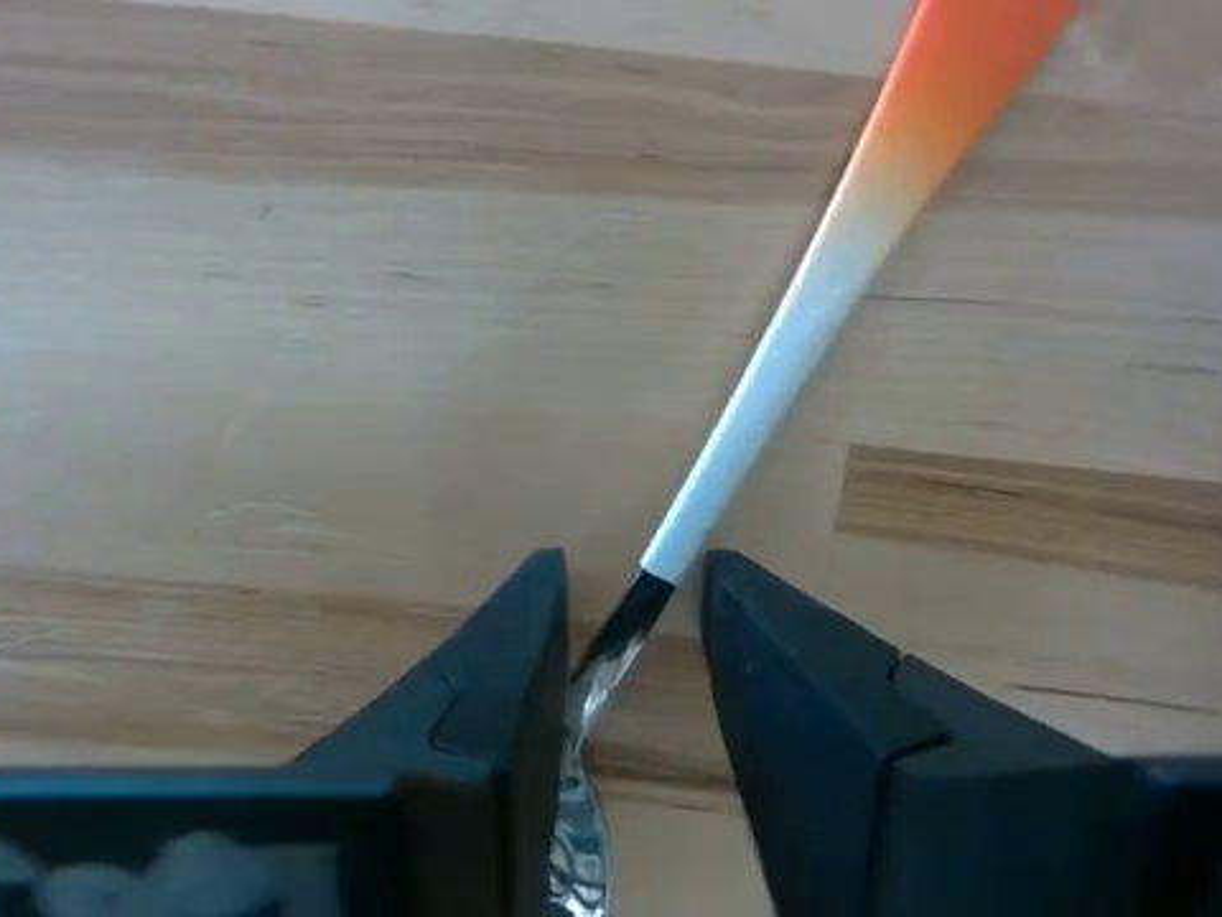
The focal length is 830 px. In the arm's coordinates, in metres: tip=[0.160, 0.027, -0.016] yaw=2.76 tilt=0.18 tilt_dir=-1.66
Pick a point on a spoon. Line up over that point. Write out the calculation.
Spoon: pixel (787, 357)
Going straight down, the gripper lands at: (657, 594)
Error right in the picture: about 0.014 m
Error up in the picture: about 0.032 m
Picture right, in the arm's axes = (cos(yaw), sin(yaw)) = (cos(2.76), sin(2.76)) = (-0.928, 0.372)
Picture up, in the arm's axes = (-sin(yaw), cos(yaw)) = (-0.372, -0.928)
Move = error right * picture right + error up * picture up = 0.014 * (-0.928, 0.372) + 0.032 * (-0.372, -0.928) = (-0.025, -0.024) m
New position = tip + move = (0.160, 0.027) + (-0.025, -0.024) = (0.135, 0.003) m
Length of the move = sqrt((-0.025)^2 + (-0.024)^2) = 0.035 m
Lined up before the move (within 0.02 m)? 0.035 >= 0.02, so no
